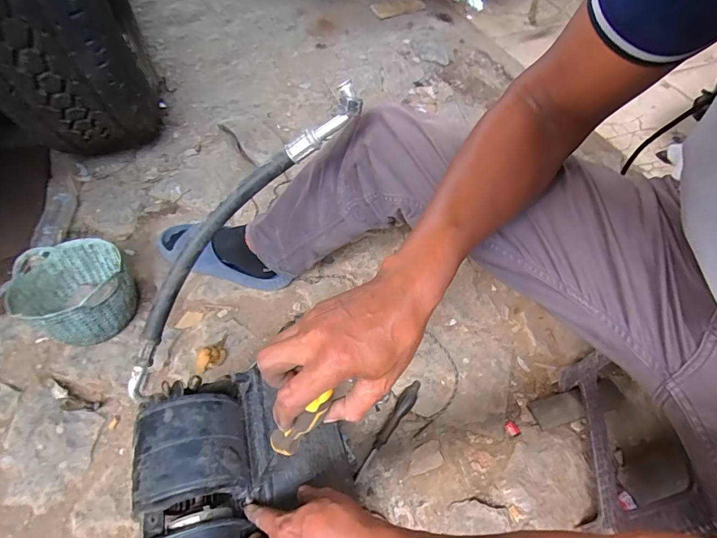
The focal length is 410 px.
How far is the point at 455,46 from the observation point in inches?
54.87

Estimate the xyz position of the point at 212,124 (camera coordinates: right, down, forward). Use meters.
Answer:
(-0.415, -0.412, 1.173)

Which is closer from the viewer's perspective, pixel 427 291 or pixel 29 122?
pixel 427 291

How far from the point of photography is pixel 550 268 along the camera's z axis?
42.8cm

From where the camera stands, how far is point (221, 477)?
1.425ft

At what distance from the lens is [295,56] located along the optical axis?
54.73 inches

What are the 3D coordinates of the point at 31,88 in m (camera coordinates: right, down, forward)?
(-0.557, -0.308, 0.701)

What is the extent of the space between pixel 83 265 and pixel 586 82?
882 millimetres

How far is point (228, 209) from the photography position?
493mm

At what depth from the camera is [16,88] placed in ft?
2.262

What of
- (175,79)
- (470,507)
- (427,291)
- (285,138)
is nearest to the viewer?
(427,291)

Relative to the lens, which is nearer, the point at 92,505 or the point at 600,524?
the point at 600,524

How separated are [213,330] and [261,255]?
0.574 feet

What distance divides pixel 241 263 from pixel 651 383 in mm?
692

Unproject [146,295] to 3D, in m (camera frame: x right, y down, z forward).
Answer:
(-0.444, 0.056, 0.860)

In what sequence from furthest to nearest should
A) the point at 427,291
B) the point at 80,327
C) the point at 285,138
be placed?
the point at 285,138 > the point at 80,327 > the point at 427,291

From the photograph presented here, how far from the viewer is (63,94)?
29.01 inches

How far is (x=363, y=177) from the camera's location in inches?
21.27

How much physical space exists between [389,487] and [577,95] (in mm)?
600

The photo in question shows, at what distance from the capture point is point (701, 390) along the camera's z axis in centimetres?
33.4

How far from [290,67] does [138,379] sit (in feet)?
3.825

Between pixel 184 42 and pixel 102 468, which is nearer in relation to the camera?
pixel 102 468

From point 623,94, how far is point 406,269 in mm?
225
